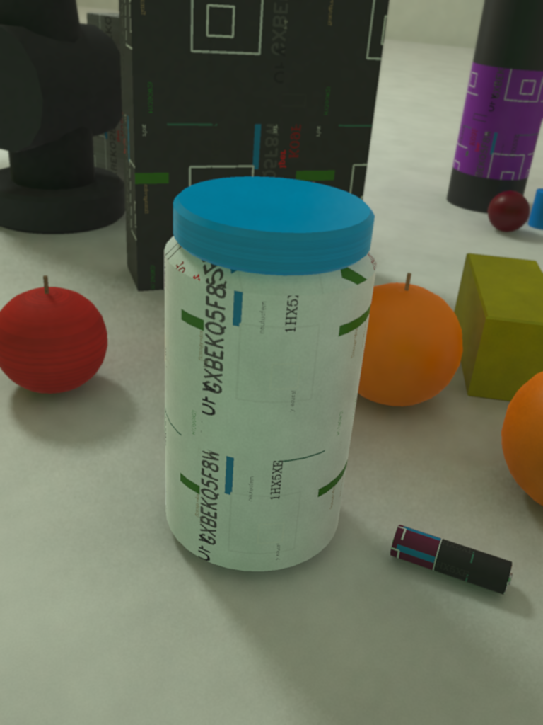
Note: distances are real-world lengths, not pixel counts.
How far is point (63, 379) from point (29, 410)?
28 mm

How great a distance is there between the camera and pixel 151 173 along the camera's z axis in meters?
0.510

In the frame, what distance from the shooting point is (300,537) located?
29.1cm

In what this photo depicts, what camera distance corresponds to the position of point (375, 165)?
0.990 metres

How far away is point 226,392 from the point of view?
0.254m

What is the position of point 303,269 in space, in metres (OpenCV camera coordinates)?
(0.011, -0.031, 0.233)

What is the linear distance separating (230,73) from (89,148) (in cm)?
22.5

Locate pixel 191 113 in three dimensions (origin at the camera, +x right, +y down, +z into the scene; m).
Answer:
(-0.057, -0.177, 0.499)

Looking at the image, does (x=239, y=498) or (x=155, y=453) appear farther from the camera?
(x=155, y=453)

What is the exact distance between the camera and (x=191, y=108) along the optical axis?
0.497 metres

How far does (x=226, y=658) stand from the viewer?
263 mm

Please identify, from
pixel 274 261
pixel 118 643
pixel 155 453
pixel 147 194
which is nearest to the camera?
pixel 274 261

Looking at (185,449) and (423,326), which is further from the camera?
(423,326)

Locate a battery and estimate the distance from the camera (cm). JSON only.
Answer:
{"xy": [452, 559], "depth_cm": 29.9}

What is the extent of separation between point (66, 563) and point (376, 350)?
7.67 inches

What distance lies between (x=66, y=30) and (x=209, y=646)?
0.546 m

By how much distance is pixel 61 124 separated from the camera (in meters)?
0.618

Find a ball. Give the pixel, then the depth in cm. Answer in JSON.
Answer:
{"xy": [508, 211], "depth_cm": 72.8}

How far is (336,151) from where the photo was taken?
21.56 inches
